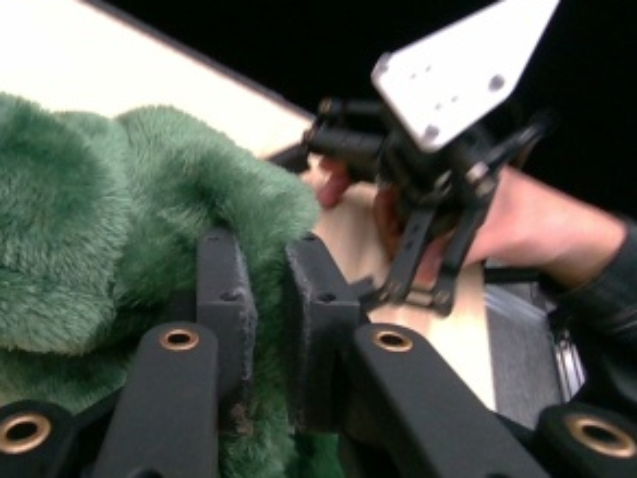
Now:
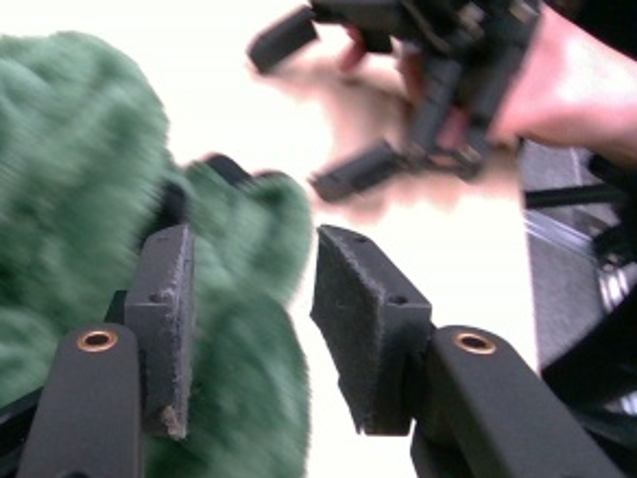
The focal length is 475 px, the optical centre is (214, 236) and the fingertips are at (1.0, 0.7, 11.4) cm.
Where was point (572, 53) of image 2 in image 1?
[523, 198]
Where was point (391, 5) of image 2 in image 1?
[374, 152]
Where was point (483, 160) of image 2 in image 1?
[453, 298]
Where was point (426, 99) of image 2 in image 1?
[405, 244]
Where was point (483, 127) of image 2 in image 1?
[452, 273]
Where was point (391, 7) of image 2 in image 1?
[374, 154]
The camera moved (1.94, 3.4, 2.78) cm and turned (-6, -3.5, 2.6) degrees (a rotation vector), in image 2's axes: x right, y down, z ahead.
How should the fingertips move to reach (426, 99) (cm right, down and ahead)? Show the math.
Match in image 1: (405, 244)
Lens distortion: small
Corrected for the turn = (405, 244) rotated by (6, 3.5, -2.6) degrees = (440, 184)
Disparity in y = 184 - 99 = 85 px
Pixels from centre = 184 - 236 = -52 px
Depth = (focal length × move down - pixels from centre × move ahead) / disparity = (475 × 3.4 - (-52) × 2.78) / 85 = (1615 - (-144.56)) / 85 = 1759.56 / 85 = 20.7 cm
Right of the camera = (x - centre x) × depth / focal length = (426 - 214) × 20.7 / 475 = 9.2 cm
Down from the camera = (y - centre y) × depth / focal length = (99 - 236) × 20.7 / 475 = -6.0 cm
Offset = (right, down, depth) - fingertips = (9.2, -6.0, 20.7) - (1.0, 0.7, 11.4) = (8.2, -6.7, 9.3) cm
Between the fingers? no
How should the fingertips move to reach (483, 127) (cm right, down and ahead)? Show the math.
Match in image 1: (452, 273)
Lens distortion: small
Corrected for the turn = (452, 273) rotated by (6, 3.5, -2.6) degrees = (489, 212)
Disparity in y = 212 - 127 = 85 px
Pixels from centre = 212 - 236 = -24 px
Depth = (focal length × move down - pixels from centre × move ahead) / disparity = (475 × 3.4 - (-24) × 2.78) / 85 = (1615 - (-66.72)) / 85 = 1681.72 / 85 = 19.8 cm
Right of the camera = (x - centre x) × depth / focal length = (483 - 214) × 19.8 / 475 = 11.2 cm
Down from the camera = (y - centre y) × depth / focal length = (127 - 236) × 19.8 / 475 = -4.5 cm
Offset = (right, down, depth) - fingertips = (11.2, -4.5, 19.8) - (1.0, 0.7, 11.4) = (10.2, -5.2, 8.4) cm
Between the fingers? no
